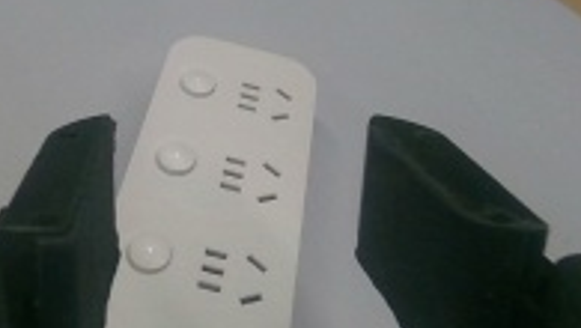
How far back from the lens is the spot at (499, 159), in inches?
Around 13.5in.
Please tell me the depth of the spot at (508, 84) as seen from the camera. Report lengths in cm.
Around 38.3cm.
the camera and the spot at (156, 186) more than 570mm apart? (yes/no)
No.
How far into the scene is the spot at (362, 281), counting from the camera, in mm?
Around 275mm.
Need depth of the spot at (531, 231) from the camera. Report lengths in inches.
Around 3.0in.
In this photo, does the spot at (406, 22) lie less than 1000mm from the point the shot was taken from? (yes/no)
Yes.
